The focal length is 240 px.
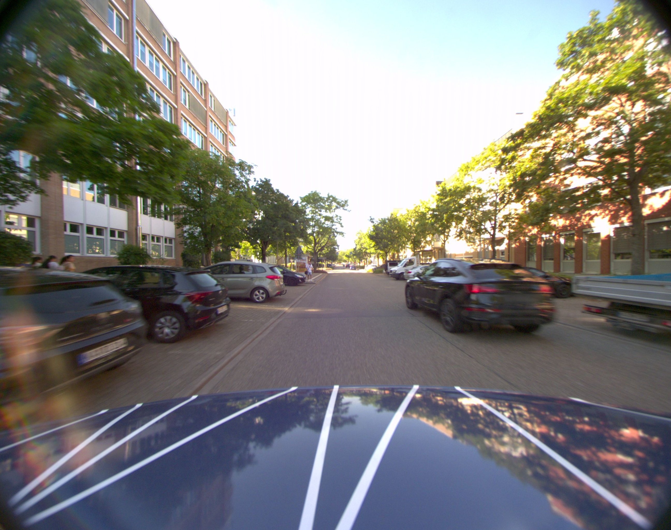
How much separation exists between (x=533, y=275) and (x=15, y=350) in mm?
6467

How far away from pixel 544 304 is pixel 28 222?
24.4 meters

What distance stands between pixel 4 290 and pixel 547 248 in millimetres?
28731

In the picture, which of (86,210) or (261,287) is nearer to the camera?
(261,287)

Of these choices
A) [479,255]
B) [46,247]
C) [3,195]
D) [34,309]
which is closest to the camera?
[34,309]

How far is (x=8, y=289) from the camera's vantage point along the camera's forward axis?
2.43 meters

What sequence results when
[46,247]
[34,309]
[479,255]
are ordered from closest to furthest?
1. [34,309]
2. [46,247]
3. [479,255]

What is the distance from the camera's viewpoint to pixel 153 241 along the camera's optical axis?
80.7ft

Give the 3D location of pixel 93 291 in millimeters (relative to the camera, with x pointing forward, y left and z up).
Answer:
(2939, 3042, -300)

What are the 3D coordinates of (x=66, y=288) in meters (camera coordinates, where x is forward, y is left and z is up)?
(2.82, 3.23, -0.25)

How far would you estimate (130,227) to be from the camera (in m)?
19.1

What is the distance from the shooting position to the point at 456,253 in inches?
1452

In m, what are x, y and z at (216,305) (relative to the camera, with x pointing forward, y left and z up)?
(5.08, 2.59, -0.81)

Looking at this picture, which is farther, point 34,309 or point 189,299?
point 189,299

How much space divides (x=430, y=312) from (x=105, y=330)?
776 cm

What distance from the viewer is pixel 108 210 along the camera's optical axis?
1748cm

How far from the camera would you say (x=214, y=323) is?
4.91 m

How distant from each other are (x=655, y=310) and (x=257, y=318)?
28.7 ft

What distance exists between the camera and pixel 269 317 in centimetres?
744

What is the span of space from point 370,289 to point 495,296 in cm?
1060

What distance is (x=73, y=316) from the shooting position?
2.50 metres

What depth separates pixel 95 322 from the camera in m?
2.65

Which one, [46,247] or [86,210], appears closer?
[46,247]
